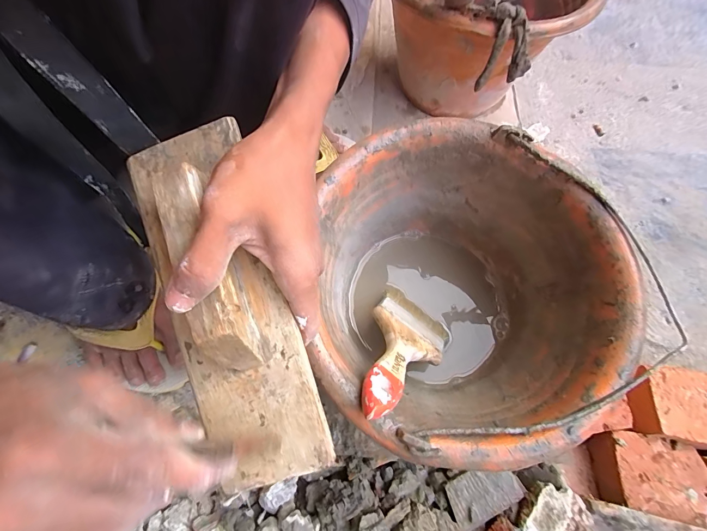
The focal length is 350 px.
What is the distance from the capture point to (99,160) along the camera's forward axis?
0.263 meters

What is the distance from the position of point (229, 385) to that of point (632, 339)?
26.7 cm

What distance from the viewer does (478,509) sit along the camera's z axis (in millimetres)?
339

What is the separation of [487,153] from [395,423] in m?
0.219

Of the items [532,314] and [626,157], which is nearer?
[532,314]

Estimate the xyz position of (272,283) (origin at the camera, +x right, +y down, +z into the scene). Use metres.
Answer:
(-0.047, 0.011, 0.201)

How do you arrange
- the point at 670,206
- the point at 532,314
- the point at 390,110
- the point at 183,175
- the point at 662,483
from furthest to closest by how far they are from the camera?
the point at 670,206
the point at 390,110
the point at 662,483
the point at 532,314
the point at 183,175

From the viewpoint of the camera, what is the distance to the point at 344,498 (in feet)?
1.051

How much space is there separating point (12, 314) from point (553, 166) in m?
0.551

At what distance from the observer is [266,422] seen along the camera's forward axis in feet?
0.650

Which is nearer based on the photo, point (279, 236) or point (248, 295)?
point (279, 236)

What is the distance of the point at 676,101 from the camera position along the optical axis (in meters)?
0.789

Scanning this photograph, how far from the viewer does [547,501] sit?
1.092 feet

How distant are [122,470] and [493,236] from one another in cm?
33.5

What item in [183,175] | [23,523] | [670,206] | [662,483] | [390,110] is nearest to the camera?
[23,523]

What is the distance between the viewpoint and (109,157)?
0.262 meters

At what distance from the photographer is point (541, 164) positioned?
0.889 feet

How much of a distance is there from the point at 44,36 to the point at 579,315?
39.9 centimetres

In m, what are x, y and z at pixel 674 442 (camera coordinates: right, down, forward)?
(0.358, 0.198, 0.389)

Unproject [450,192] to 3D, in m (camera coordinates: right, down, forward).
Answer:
(0.092, -0.070, 0.334)

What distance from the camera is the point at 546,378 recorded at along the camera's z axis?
26.9 centimetres

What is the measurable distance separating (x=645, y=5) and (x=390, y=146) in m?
1.097

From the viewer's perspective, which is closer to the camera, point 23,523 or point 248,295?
point 23,523
